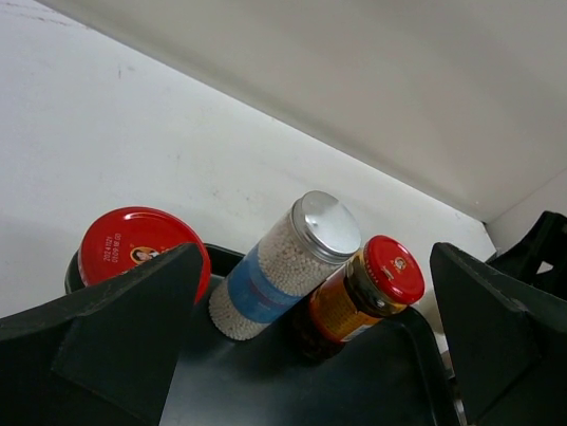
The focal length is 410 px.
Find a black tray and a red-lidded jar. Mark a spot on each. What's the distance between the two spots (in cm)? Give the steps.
Black tray: pixel (244, 396), depth ≈ 34.1 cm
Red-lidded jar: pixel (380, 280), depth ≈ 33.1 cm
Offset across the image ≈ 14.9 cm
Depth offset = 34.1 - 33.1 = 1.0 cm
Total distance = √(offset across the image² + depth offset²) = √(14.9² + 1.0²) = 14.9 cm
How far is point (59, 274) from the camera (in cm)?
31.0
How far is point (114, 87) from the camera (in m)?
0.47
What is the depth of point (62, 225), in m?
0.34
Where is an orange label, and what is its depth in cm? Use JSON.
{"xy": [336, 316], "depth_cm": 36.6}
